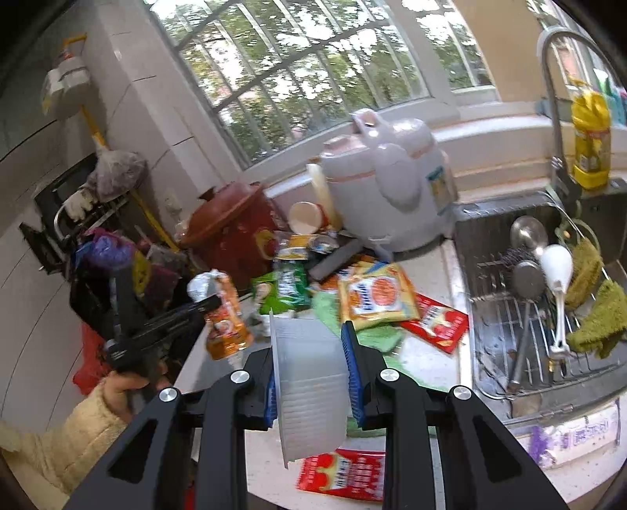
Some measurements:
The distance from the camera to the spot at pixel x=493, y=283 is 34 cm.
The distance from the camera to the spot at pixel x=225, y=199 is 46 cm.
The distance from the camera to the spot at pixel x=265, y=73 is 58 cm.
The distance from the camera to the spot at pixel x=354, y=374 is 8 cm.
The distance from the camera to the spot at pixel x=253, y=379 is 8 cm.
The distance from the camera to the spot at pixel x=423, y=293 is 32 cm.
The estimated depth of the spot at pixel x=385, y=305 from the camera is 29 cm.
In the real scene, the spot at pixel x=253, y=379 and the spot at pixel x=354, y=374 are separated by 4 cm, point to point.
